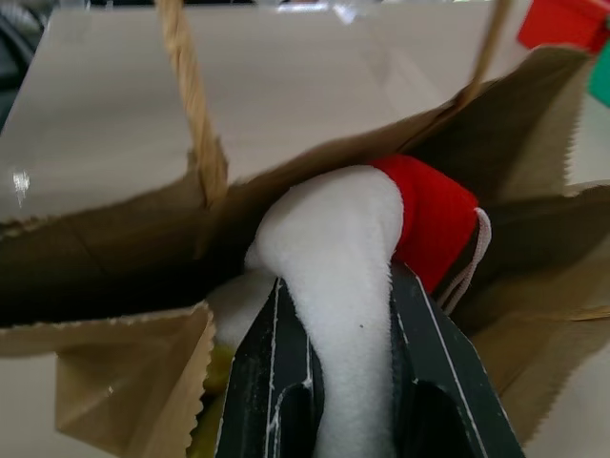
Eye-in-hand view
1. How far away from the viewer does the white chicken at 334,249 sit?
6.9 cm
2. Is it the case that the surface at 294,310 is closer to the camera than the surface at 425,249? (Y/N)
Y
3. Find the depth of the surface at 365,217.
7.4 cm
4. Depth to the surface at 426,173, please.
9.6 cm
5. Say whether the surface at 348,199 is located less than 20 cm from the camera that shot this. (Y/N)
Y
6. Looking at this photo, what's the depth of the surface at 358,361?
6.2 cm
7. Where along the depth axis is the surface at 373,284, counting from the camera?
6.6 cm
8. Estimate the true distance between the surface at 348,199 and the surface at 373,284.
1.9 cm
